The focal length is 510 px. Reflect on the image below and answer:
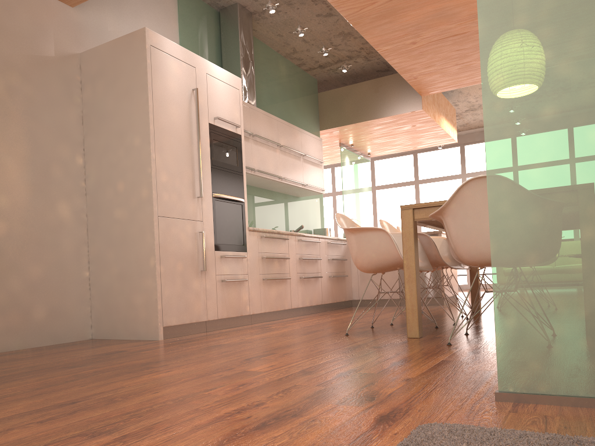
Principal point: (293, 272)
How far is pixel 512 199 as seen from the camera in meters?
1.49

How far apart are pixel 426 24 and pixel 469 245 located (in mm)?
3206

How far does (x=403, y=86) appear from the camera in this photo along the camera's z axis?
708cm

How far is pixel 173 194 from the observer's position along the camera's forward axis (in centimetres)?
389

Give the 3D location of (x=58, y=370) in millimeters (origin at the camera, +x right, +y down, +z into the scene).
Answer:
(-1157, 479, 2520)

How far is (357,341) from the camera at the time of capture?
310cm

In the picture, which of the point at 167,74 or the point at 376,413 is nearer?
the point at 376,413

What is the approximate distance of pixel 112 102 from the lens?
3.90 meters

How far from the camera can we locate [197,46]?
532 centimetres

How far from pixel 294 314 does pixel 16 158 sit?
2.95m

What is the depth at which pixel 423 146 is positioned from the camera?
898 cm

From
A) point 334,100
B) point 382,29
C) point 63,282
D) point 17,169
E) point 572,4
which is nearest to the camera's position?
point 572,4

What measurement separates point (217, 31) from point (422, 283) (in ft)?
12.3

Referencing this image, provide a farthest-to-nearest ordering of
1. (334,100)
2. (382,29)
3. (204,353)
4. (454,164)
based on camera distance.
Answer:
(454,164) → (334,100) → (382,29) → (204,353)

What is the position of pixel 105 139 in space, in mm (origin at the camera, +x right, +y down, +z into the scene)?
(-1447, -1024, 3944)

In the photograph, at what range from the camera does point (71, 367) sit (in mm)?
2575

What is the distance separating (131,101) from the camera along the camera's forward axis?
3.80 m

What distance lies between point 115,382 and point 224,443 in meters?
1.05

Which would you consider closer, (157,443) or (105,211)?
(157,443)

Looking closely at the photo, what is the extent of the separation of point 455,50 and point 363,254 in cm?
341

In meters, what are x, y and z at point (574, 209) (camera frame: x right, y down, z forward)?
(0.77, -0.17, 1.41)

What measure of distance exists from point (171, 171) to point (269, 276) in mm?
1536

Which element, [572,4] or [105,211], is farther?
[105,211]
